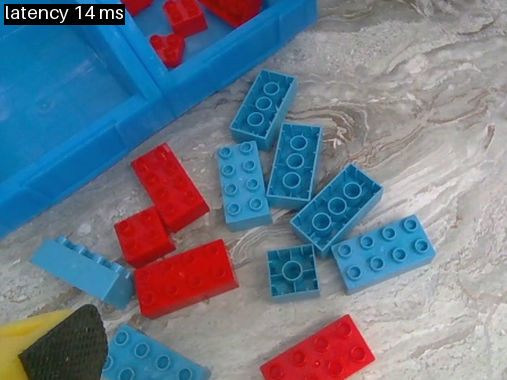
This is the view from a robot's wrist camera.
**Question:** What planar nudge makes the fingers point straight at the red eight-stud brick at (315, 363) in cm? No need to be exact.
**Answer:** The end effector points straight at the red eight-stud brick at (315, 363) after shifting 0cm right and 15cm down.

